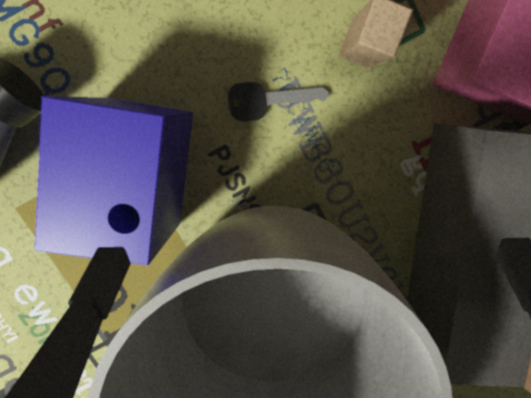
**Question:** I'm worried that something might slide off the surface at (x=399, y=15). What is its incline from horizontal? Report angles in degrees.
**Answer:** About 0°

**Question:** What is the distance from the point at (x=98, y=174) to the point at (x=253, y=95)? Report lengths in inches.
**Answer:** About 3.5 inches

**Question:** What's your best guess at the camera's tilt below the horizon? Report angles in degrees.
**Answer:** About 77°

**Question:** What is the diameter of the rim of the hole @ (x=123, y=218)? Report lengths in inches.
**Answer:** About 0.5 inches

